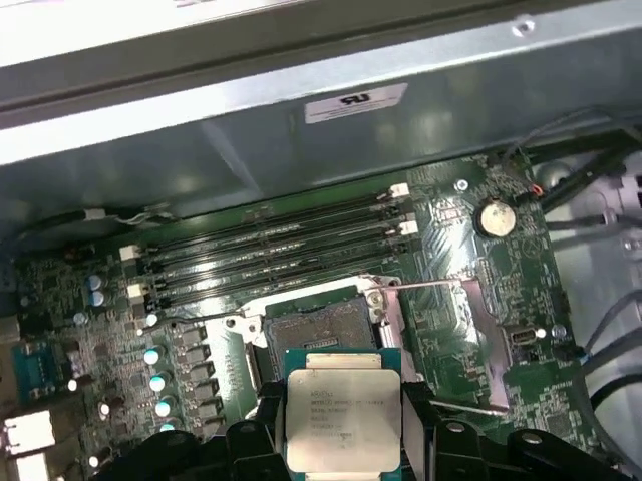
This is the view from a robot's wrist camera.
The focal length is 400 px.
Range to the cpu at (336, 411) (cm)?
I'd estimate 14.3 cm.
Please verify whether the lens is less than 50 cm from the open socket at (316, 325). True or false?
True
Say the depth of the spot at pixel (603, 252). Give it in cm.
Approximately 24.6 cm.
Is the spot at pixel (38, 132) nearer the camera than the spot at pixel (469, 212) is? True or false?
True
